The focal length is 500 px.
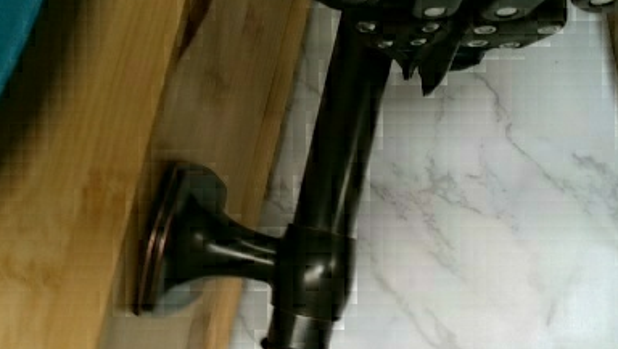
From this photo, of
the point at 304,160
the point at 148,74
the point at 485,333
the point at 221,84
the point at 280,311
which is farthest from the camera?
the point at 304,160

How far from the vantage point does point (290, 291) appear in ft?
0.50

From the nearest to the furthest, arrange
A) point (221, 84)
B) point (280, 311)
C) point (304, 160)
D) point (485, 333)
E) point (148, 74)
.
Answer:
point (148, 74) → point (280, 311) → point (221, 84) → point (485, 333) → point (304, 160)

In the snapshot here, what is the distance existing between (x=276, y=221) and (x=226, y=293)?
4.5 cm

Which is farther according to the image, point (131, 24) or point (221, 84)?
point (221, 84)

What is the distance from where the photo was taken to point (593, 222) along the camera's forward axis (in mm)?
232

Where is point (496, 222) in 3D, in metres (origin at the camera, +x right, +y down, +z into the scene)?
(0.090, 0.023, 0.238)

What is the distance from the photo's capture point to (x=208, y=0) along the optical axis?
0.15 m

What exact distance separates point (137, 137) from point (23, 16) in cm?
3.7

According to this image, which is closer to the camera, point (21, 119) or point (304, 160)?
point (21, 119)

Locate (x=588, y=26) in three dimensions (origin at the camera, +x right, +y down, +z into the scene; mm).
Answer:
(139, -74, 245)

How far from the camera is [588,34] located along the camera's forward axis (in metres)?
0.24

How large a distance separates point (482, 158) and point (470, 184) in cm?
1.4

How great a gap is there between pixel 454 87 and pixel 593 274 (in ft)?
0.36

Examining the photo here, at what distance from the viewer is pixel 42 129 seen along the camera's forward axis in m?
0.14

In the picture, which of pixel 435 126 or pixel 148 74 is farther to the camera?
pixel 435 126

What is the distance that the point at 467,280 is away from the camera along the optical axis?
0.24 m

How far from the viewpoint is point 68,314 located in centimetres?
12.8

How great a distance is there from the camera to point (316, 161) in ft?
0.51

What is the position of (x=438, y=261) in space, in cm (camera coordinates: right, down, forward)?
(6.3, 4.2, 23.9)

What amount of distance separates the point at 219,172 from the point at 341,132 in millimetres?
58

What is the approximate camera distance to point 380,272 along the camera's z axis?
243mm

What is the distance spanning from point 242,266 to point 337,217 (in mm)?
33
